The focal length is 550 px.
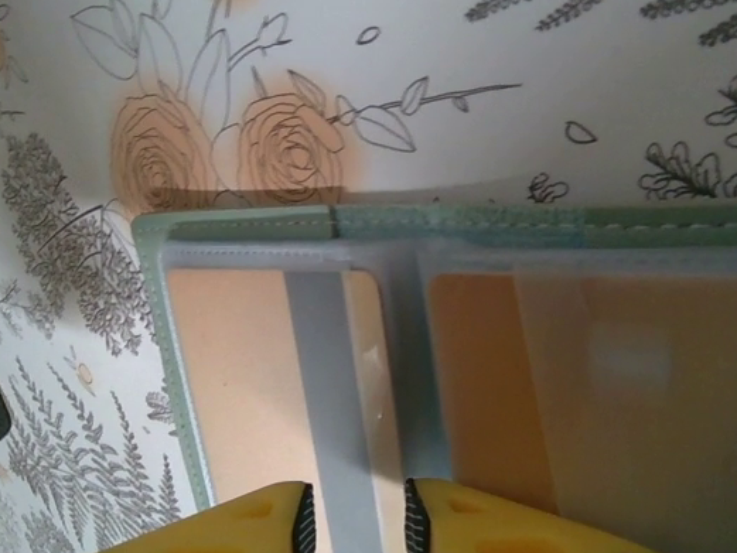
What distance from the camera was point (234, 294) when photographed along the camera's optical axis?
0.11 meters

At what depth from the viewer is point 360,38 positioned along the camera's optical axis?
0.09m

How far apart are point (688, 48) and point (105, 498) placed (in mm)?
226

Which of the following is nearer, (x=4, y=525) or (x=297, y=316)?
(x=297, y=316)

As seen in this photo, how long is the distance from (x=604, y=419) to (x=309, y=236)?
0.06 m

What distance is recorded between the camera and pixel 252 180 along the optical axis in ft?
0.36

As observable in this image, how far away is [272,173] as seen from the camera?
10.7cm

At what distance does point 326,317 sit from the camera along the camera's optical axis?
0.09 metres

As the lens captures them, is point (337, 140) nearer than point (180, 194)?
Yes

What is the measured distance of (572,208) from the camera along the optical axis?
76 millimetres

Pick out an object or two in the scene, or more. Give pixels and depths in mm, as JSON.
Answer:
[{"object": "card holder", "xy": [491, 224], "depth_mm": 83}]

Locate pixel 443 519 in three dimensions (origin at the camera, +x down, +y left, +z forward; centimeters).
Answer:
(3.3, -1.0, 7.3)

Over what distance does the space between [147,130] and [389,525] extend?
3.91 inches

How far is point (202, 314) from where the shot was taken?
11.4 cm

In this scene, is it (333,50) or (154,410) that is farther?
(154,410)

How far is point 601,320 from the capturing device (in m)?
0.07

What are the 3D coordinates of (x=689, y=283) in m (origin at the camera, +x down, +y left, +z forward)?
(0.001, -0.035, 0.061)

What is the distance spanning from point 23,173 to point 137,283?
0.06m
